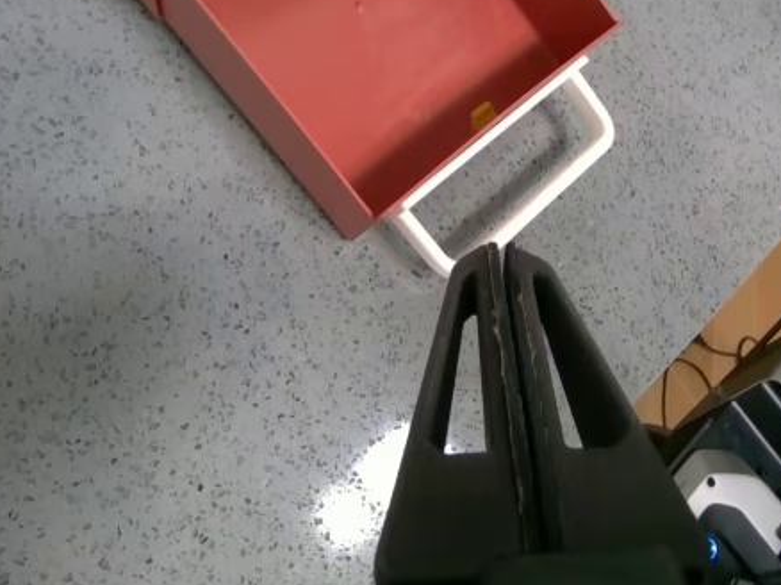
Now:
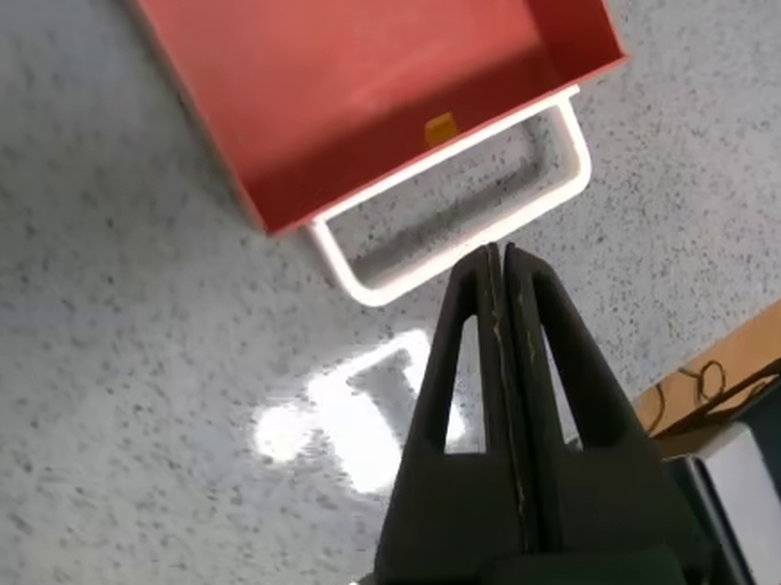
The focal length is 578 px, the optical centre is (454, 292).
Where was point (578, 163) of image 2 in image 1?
[601, 124]
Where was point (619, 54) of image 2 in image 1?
[612, 22]
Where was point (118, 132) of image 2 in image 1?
[219, 180]
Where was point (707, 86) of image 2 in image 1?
[684, 47]
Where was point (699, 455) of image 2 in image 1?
[774, 378]
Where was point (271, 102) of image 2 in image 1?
[335, 131]
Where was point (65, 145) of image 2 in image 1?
[178, 199]
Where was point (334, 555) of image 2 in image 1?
hidden
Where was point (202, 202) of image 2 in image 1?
[297, 225]
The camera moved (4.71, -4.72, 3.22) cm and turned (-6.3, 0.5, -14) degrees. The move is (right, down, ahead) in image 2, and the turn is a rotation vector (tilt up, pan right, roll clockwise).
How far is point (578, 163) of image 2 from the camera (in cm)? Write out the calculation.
Match in image 1: (601, 124)
Lens distortion: small
Without the rotation = (601, 124) rotated by (6.3, -0.5, 14) degrees = (646, 96)
Disparity in x = 646 - 578 = 68 px
Pixels from centre = 646 - 454 = 192 px
Depth = (focal length × move right - pixels from centre × move ahead) / disparity = (578 × 4.71 - 192 × 3.22) / 68 = (2722.38 - 618.24) / 68 = 2104.14 / 68 = 30.9 cm
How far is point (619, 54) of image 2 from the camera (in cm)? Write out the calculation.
Match in image 1: (612, 22)
Lens distortion: small
Without the rotation = (612, 22) rotated by (6.3, -0.5, 14) degrees = (687, -9)
Disparity in x = 687 - 619 = 68 px
Pixels from centre = 687 - 454 = 233 px
Depth = (focal length × move right - pixels from centre × move ahead) / disparity = (578 × 4.71 - 233 × 3.22) / 68 = (2722.38 - 750.26) / 68 = 1972.12 / 68 = 29.0 cm
